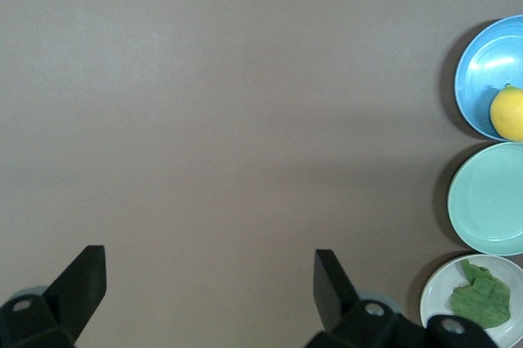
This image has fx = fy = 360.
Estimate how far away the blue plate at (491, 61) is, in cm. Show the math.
Physical size ≈ 17.3 cm
Edges: (488, 27), (488, 136)
Apparent size = 136 - 27 = 109 px
Depth = focal length × physical size / apparent size = 360 × 17.3 / 109 = 57.1 cm
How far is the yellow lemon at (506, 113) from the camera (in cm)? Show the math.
Physical size ≈ 8.5 cm
Edges: (506, 84), (506, 138)
Apparent size = 138 - 84 = 54 px
Depth = focal length × physical size / apparent size = 360 × 8.5 / 54 = 56.7 cm
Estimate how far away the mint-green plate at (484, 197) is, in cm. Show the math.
Physical size ≈ 18.2 cm
Edges: (485, 148), (485, 253)
Apparent size = 253 - 148 = 105 px
Depth = focal length × physical size / apparent size = 360 × 18.2 / 105 = 62.4 cm
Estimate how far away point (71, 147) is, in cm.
60.3
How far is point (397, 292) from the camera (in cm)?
63.8
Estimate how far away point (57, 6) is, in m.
0.57
